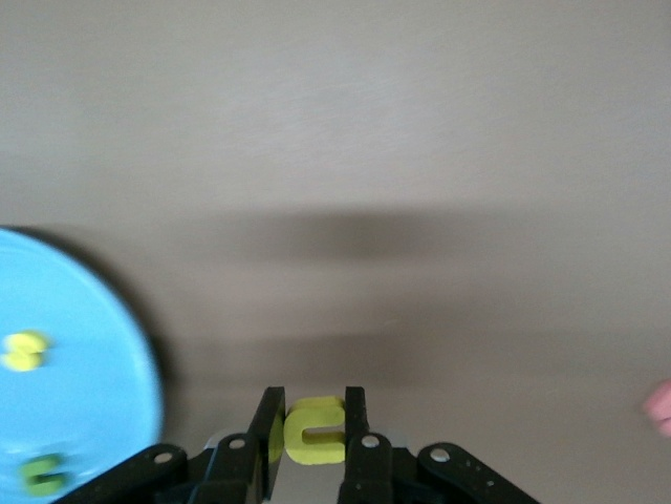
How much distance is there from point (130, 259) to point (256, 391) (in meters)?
0.111

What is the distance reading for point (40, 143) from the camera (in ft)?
0.750

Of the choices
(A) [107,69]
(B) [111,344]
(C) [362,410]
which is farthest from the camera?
(B) [111,344]

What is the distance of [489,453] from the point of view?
10.47 inches

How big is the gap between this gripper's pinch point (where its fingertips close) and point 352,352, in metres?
0.090

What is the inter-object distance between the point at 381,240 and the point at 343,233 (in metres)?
0.022

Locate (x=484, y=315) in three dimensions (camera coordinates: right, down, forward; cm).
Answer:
(8.9, 3.6, 24.6)

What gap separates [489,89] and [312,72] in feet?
0.316

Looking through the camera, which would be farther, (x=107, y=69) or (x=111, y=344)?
(x=111, y=344)

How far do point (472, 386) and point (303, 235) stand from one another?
143 millimetres

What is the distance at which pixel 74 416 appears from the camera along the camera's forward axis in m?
0.256

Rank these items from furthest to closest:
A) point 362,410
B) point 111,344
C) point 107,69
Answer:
point 111,344
point 107,69
point 362,410

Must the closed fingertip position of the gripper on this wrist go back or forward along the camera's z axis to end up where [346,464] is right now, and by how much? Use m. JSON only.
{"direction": "back", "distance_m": 0.057}

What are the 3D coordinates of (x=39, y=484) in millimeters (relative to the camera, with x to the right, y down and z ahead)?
(-193, 147, 261)

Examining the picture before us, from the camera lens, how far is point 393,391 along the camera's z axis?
0.257m

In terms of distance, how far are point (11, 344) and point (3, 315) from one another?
0.060 feet

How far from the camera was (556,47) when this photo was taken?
0.215m

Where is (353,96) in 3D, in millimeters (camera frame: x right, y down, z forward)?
(8, -88, 221)

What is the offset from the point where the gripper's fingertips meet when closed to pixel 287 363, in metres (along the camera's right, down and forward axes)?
(-0.022, 0.005, 0.090)

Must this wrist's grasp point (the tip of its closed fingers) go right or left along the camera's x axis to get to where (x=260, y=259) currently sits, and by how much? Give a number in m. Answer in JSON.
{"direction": "left", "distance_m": 0.036}

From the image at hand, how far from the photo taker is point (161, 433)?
0.264m

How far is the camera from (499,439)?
0.263 meters

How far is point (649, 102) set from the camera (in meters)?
0.220

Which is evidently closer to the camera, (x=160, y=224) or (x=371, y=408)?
(x=160, y=224)

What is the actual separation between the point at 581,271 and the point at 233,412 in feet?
0.761

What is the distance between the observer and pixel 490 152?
0.227 meters
